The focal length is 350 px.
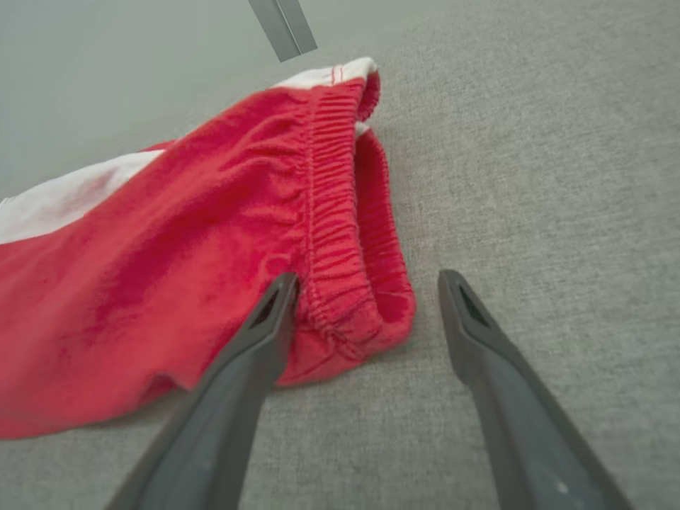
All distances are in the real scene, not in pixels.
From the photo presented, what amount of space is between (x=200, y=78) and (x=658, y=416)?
29.58 inches

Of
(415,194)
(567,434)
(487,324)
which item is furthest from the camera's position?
(415,194)

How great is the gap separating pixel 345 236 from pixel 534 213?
64mm

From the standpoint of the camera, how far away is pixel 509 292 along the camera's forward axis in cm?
10.1

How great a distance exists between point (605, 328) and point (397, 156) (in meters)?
0.101

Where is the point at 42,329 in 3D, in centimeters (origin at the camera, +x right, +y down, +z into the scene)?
(-11.0, 2.8, 13.1)

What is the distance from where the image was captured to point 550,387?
0.278 feet

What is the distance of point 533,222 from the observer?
0.363ft

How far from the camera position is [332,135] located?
0.116 m

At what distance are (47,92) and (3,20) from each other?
0.436ft

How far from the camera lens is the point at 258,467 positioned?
0.333 ft

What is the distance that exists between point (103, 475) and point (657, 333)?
174 mm

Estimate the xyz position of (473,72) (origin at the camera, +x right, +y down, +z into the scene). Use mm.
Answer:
(67, -91, 171)

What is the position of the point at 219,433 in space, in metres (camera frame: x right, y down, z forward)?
(-0.021, 0.032, 0.063)

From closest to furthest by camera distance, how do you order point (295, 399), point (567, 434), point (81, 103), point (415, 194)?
point (567, 434) < point (295, 399) < point (415, 194) < point (81, 103)

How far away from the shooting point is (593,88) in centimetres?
13.5

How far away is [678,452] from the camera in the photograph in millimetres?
69

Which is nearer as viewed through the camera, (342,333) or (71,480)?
(342,333)

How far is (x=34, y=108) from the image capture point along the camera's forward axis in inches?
28.24

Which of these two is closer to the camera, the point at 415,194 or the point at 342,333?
the point at 342,333

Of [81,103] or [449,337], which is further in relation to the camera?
[81,103]

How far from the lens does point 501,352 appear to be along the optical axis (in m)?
0.074

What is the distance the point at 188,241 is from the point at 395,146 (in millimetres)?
96
